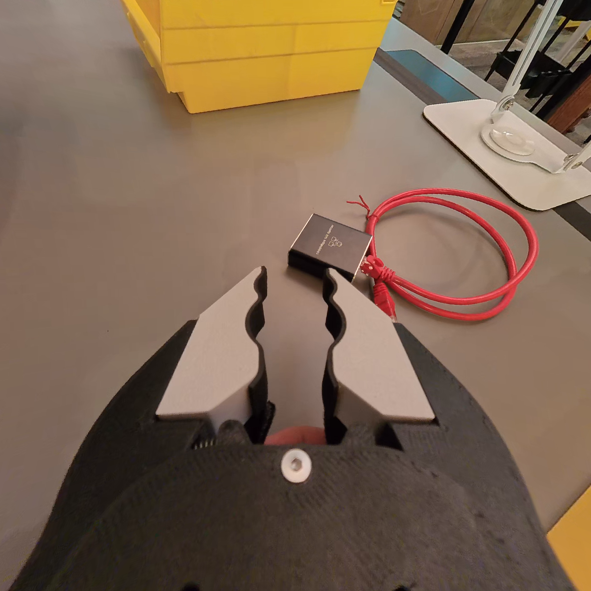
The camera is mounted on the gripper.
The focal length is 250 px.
1. Tell me how far it is between the small black switch seen at (332, 243) and the yellow bin seen at (265, 54).
About 9.9 inches.
2. depth from camera for the yellow bin seen at (265, 54)
About 11.1 inches.
3. Distance of the small black switch seen at (332, 243) from camera < 15 inches? (Y/N)
Y.
